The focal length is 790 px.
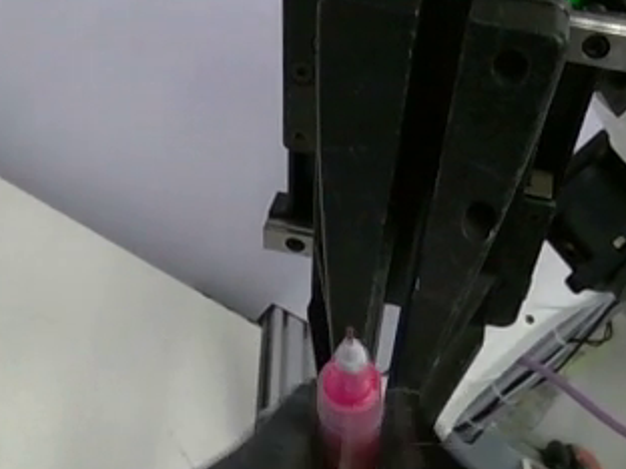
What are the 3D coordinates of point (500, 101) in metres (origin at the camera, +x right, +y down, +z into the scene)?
(0.039, -0.028, 0.164)

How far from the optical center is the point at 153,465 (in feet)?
2.077

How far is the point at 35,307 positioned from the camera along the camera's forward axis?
0.687 meters

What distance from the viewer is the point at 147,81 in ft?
2.616

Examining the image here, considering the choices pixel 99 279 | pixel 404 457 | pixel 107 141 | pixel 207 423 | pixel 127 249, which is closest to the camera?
pixel 404 457

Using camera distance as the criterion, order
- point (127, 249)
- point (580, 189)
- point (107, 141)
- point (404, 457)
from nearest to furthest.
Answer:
point (404, 457) → point (580, 189) → point (107, 141) → point (127, 249)

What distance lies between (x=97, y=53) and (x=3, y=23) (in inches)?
3.33

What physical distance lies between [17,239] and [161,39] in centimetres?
23.0

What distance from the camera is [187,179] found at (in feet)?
2.788

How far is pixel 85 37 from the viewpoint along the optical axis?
30.54 inches

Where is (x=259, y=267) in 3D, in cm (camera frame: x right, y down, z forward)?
(-5.9, 3.9, 90.7)

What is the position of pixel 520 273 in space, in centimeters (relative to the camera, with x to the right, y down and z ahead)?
(5.8, 1.1, 21.5)

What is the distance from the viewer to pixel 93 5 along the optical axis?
2.500 ft

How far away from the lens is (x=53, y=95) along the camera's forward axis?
0.801m

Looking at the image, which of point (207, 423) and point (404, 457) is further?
point (207, 423)

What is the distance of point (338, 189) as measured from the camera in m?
0.177

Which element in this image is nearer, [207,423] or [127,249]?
[207,423]

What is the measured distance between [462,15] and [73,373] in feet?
1.849

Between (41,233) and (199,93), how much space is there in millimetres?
204

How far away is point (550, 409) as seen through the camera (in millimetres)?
1116

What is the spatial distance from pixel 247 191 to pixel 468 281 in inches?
27.37

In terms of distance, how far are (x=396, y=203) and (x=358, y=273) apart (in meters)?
0.018

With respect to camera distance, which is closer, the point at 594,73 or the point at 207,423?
the point at 594,73
